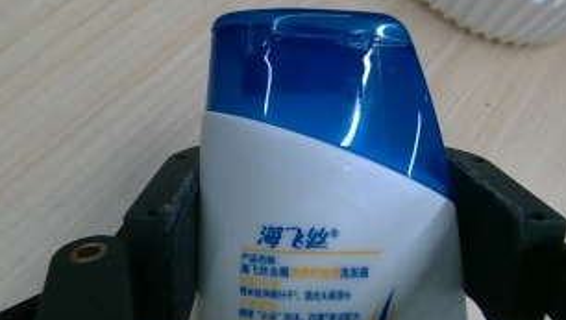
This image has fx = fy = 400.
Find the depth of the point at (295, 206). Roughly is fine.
3 in
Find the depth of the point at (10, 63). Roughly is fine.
6 in
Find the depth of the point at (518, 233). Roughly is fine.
3 in
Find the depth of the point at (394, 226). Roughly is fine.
3 in
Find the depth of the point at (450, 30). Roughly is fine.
8 in
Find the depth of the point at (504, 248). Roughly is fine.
3 in
